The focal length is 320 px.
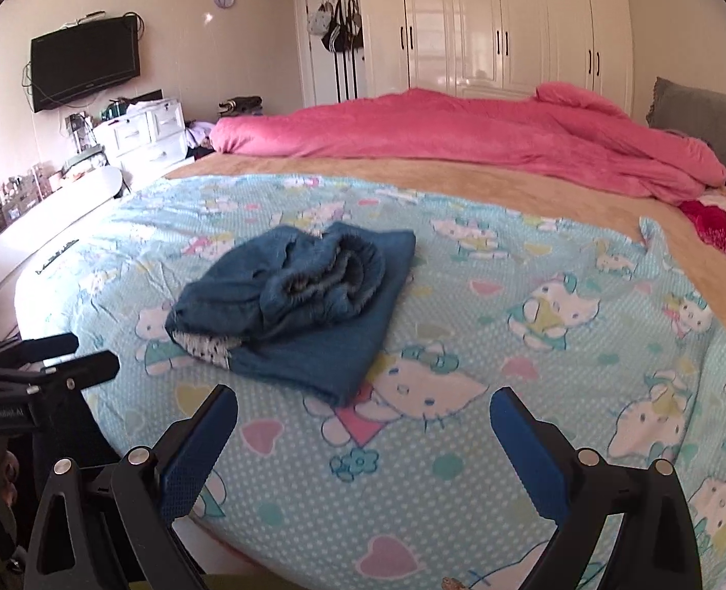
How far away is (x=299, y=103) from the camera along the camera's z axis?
10.196 feet

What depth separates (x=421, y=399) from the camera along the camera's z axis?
0.671 feet

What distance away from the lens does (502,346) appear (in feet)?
0.79

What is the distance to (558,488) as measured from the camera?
55 millimetres

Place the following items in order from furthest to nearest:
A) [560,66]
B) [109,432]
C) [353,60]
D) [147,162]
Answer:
[353,60], [560,66], [147,162], [109,432]

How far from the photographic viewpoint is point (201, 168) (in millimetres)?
889

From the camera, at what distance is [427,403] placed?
0.20 meters

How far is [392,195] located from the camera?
1.711 feet

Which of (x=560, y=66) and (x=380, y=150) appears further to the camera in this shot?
(x=560, y=66)

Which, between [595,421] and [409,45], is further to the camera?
[409,45]

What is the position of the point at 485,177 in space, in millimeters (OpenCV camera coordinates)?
(271, -264, 629)

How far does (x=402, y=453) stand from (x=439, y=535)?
57 millimetres

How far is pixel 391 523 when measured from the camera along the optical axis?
14.3cm

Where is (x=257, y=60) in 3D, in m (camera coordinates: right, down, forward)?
(-1.000, -2.231, 2.245)

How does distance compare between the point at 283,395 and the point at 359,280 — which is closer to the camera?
the point at 283,395

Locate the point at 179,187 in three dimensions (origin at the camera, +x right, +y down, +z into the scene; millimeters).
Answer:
(-501, -296, 720)

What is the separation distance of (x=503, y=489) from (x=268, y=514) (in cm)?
14.2

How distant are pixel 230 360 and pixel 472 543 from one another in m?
0.21

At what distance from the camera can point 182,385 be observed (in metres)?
0.23

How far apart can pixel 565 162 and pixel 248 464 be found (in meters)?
0.94

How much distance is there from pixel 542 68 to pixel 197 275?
282.3 centimetres

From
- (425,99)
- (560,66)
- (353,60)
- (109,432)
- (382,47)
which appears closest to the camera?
(109,432)

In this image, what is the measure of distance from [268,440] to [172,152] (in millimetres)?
1976
